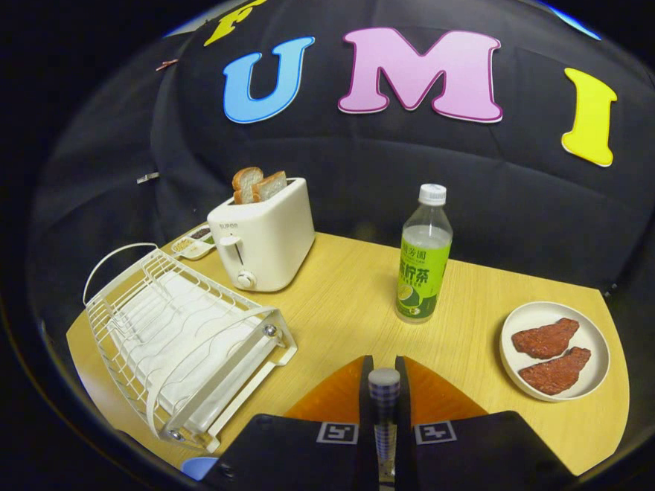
lens-to-white toaster at pixel x=266, y=236 distance: 35.0 cm
point-to-point distance the spoon at pixel x=385, y=391–the white toaster at pixel x=266, y=236: 30.0 cm
closer to camera (the green-labelled bottle at pixel x=423, y=259 vs the spoon at pixel x=385, y=391): the spoon
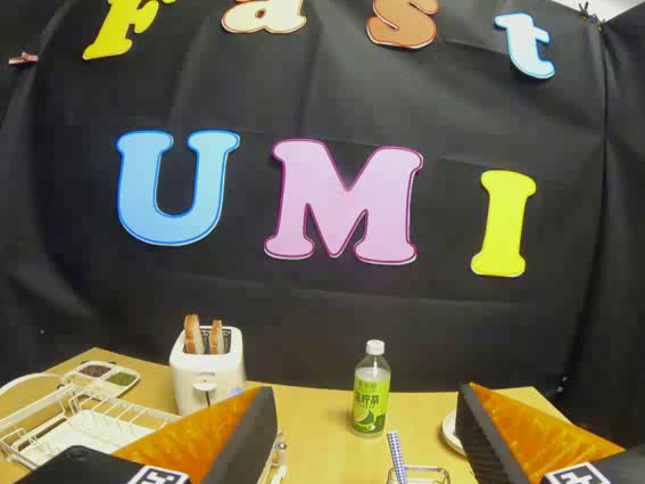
lens-to-point x=145, y=179 distance: 81.4 cm
point-to-point distance point x=383, y=47–the toaster at pixel x=206, y=367: 88.2 cm
closer to camera (the toaster at pixel x=206, y=367 vs point x=553, y=18): the toaster at pixel x=206, y=367
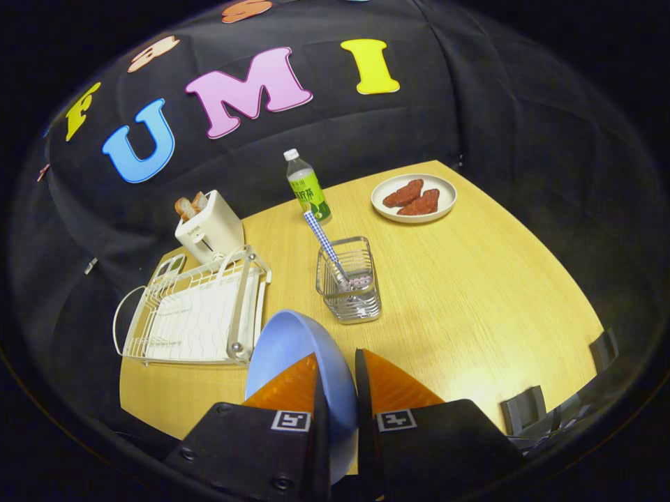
lens-to-point x=339, y=265 distance: 33.8 cm
point-to-point distance the rack at pixel x=196, y=311–point x=213, y=113: 64.7 cm
closer to camera (point x=423, y=257 vs the rack at pixel x=196, y=311): point x=423, y=257
